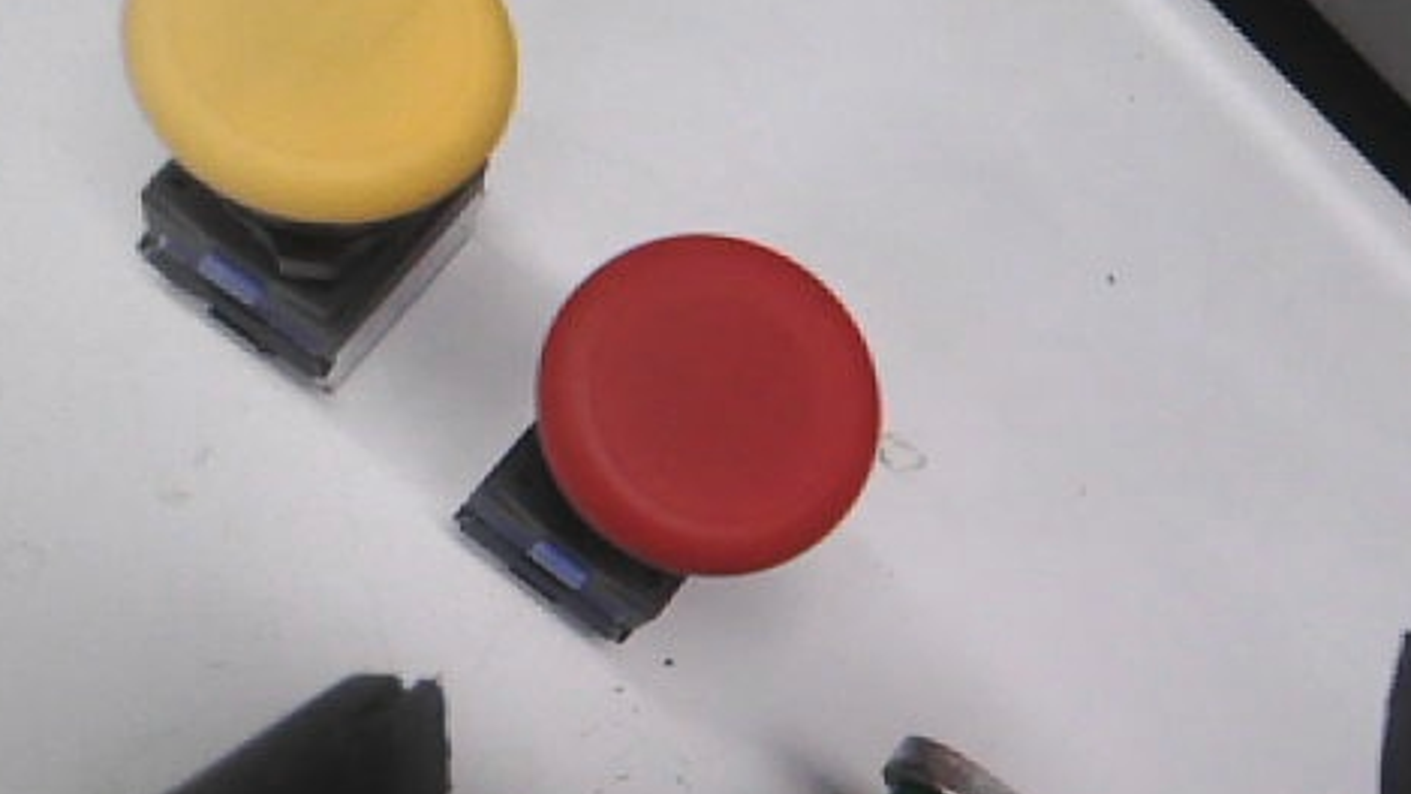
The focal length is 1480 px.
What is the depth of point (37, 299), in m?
0.205
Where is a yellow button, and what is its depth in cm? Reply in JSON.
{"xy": [320, 37], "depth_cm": 15.3}
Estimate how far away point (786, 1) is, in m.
0.259
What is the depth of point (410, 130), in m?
0.155
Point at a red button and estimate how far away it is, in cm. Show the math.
Location: (708, 383)
Endpoints: (540, 404), (876, 404)
Apparent size = 876 - 540 = 336 px
Real size ≈ 3.7 cm
Depth = focal length * real size / apparent size = 1480 * 3.7 / 336 = 16.3 cm
